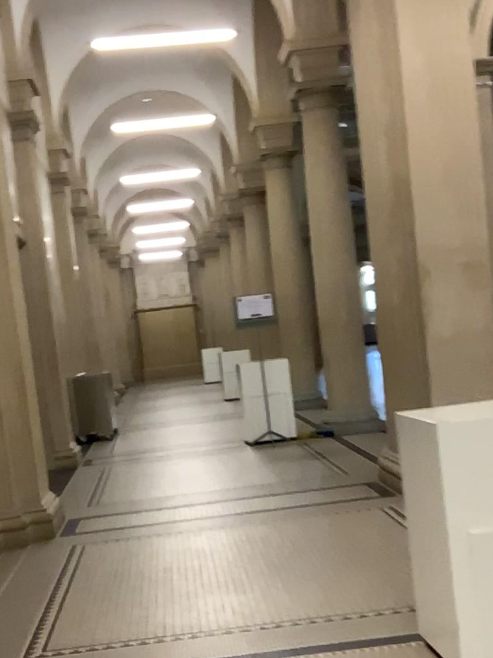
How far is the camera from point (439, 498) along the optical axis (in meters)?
3.84

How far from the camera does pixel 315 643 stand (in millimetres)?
4416

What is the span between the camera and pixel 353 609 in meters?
4.82

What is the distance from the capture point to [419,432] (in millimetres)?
3893
